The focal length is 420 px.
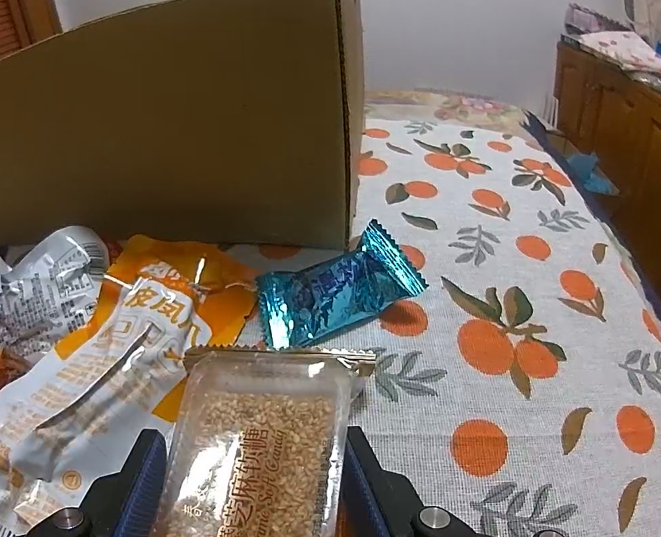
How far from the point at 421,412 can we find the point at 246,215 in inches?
4.58

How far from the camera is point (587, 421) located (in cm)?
12.5

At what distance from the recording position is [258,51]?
0.449 feet

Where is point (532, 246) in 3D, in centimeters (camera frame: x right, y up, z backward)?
(10.8, 1.5, -20.2)

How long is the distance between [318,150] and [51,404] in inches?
5.31

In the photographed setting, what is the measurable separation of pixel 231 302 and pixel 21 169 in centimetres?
14.5

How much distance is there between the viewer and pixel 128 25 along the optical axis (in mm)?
128

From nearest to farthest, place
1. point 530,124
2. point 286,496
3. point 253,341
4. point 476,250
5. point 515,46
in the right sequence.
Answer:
1. point 286,496
2. point 253,341
3. point 476,250
4. point 530,124
5. point 515,46

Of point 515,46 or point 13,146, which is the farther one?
point 515,46

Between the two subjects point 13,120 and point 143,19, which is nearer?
point 143,19

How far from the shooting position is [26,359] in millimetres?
131

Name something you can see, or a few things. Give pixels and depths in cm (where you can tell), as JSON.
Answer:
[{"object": "blue foil candy", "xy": [335, 292], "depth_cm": 15.8}, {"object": "orange-and-white pack", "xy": [99, 400], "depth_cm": 10.7}, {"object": "open cardboard box", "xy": [140, 124], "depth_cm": 15.9}, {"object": "orange-print tablecloth", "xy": [530, 359], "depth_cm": 14.7}, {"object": "clear sesame candy pack", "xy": [254, 494]}]

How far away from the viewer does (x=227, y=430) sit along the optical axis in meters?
0.106

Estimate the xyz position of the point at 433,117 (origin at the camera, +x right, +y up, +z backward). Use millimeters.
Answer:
(311, 444, -1137)

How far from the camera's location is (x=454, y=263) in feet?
0.628

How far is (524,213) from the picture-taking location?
228mm

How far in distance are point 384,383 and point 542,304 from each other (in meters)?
0.087

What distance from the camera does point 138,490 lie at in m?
0.076
